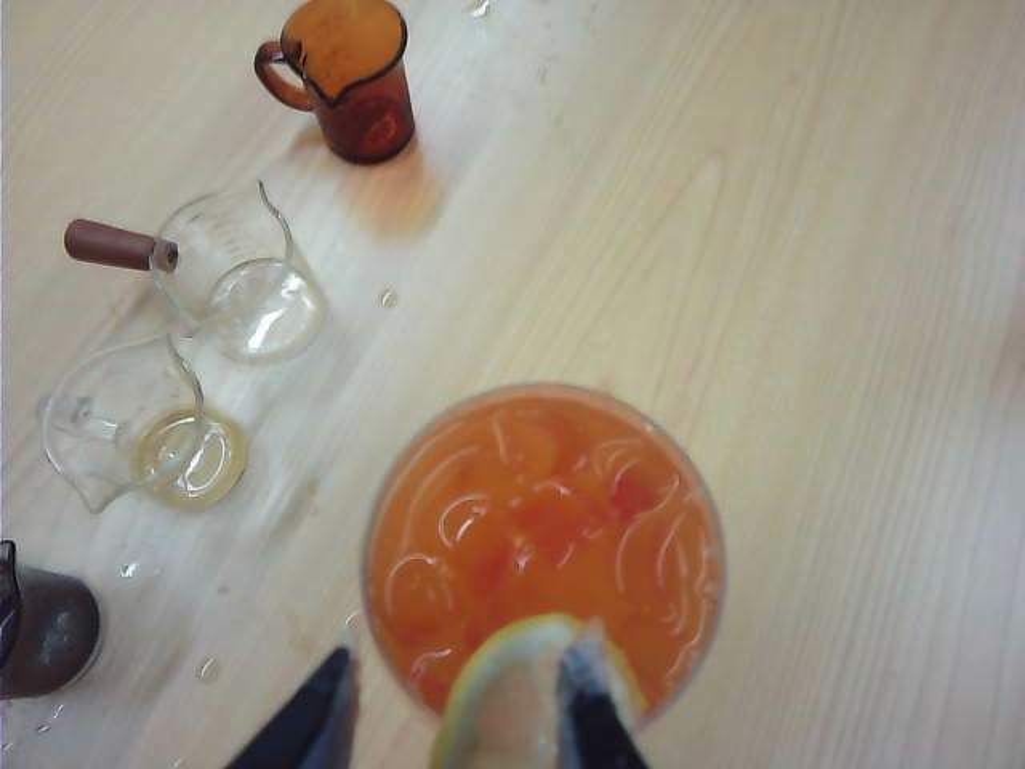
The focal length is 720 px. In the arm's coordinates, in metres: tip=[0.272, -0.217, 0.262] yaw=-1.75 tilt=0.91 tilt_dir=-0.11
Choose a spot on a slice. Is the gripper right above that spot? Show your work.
Slice: at (489, 705)
Where the gripper would land: (466, 679)
Error right in the picture ≈ 0.004 m
Error up in the picture ≈ -0.003 m
Picture right, in the arm's axes = (cos(yaw), sin(yaw)) = (cos(-1.75), sin(-1.75)) = (-0.178, -0.984)
Picture up, in the arm's axes = (-sin(yaw), cos(yaw)) = (0.984, -0.178)
Move = error right × picture right + error up × picture up = 0.004 × (-0.178, -0.984) + (-0.003) × (0.984, -0.178) = (-0.004, -0.003) m
New position = tip + move = (0.272, -0.217) + (-0.004, -0.003) = (0.268, -0.220) m
Length of the move = √((-0.004)² + (-0.003)²) = 0.005 m
Lined up (within 0.02 m)? 0.005 < 0.02, so yes
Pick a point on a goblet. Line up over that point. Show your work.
Goblet: at (546, 527)
Where the gripper would land: (466, 679)
Error right in the picture ≈ 0.010 m
Error up in the picture ≈ 0.030 m
Picture right, in the arm's axes = (cos(yaw), sin(yaw)) = (cos(-1.75), sin(-1.75)) = (-0.178, -0.984)
Picture up, in the arm's axes = (-sin(yaw), cos(yaw)) = (0.984, -0.178)
Move = error right × picture right + error up × picture up = 0.010 × (-0.178, -0.984) + 0.030 × (0.984, -0.178) = (0.028, -0.015) m
New position = tip + move = (0.272, -0.217) + (0.028, -0.015) = (0.300, -0.232) m
Length of the move = √(0.028² + (-0.015)²) = 0.032 m
Lined up to begin with (within 0.02 m)? 0.032 ≥ 0.02, so no
